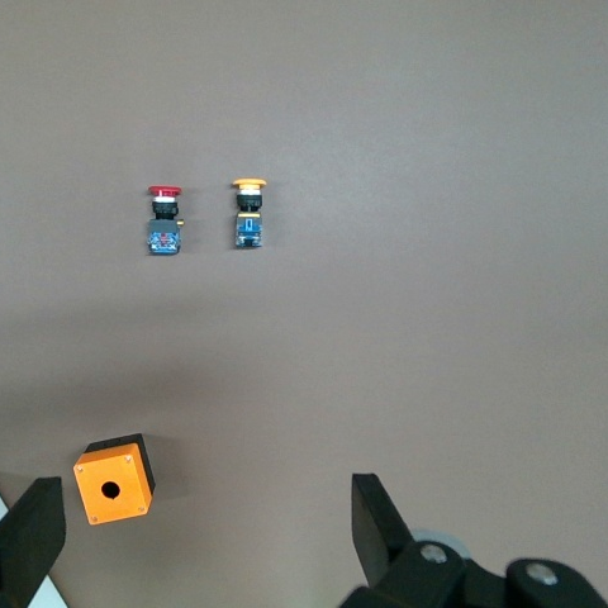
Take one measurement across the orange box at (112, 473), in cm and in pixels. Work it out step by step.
Actual size ≈ 9.6 cm
Edges: (104, 441), (125, 517)
Size in pixels = √((125 − 104)² + (517 − 441)²) = 79 px
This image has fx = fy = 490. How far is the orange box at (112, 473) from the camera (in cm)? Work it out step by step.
Distance = focal length × actual size / size in pixels = 490 × 9.6 / 79 = 59.5 cm
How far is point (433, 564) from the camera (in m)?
0.101
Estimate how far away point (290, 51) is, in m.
0.565
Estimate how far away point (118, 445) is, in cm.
62.1
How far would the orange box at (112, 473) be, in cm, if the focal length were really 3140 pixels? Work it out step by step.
Distance = focal length × actual size / size in pixels = 3140 × 9.6 / 79 = 381.6 cm
